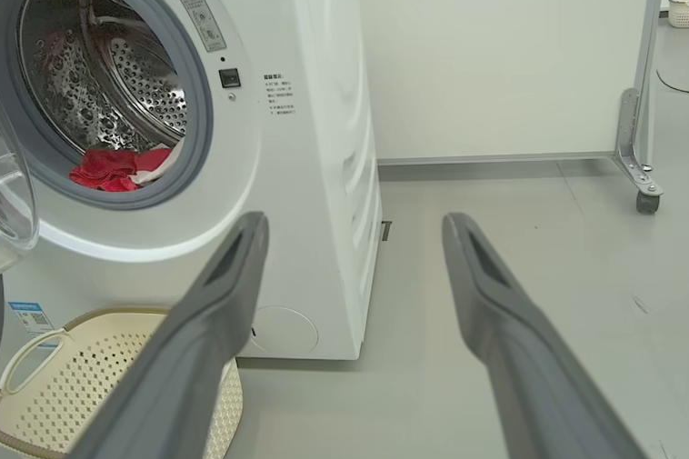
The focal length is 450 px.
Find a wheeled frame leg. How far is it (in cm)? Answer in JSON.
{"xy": [631, 97], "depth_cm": 97.5}
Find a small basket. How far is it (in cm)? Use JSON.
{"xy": [36, 414], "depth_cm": 57.2}
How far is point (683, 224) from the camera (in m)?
0.906
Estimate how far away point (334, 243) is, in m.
0.569
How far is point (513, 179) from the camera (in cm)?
115.2
